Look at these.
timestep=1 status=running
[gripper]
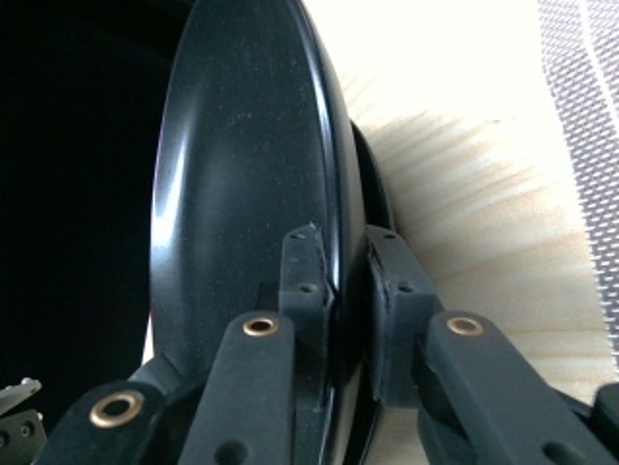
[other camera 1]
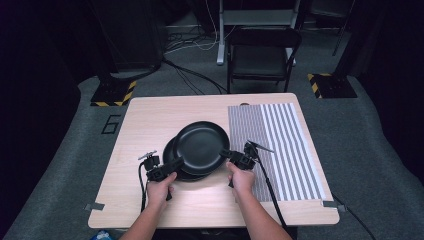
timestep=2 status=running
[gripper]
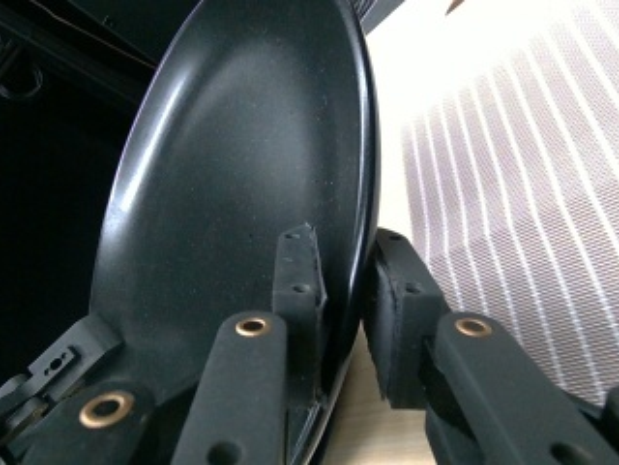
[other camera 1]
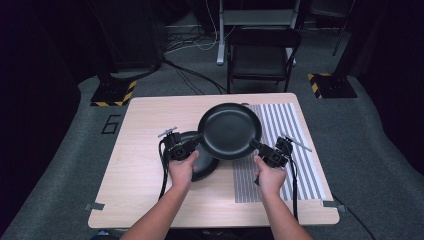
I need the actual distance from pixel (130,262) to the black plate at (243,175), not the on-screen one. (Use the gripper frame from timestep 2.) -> 9.3 cm.
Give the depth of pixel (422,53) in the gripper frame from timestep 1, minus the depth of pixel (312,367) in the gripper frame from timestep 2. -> 10.2 cm.
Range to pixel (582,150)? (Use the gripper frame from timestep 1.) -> 11.3 cm.
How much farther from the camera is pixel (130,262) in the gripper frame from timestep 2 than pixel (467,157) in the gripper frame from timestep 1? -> 8.7 cm.
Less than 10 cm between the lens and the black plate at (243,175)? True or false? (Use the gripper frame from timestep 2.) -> False.
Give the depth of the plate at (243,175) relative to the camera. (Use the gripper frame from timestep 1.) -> 19.4 cm.
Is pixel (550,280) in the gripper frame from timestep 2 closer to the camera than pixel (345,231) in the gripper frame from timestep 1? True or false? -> False.
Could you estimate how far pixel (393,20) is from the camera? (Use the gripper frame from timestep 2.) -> 41.1 cm.
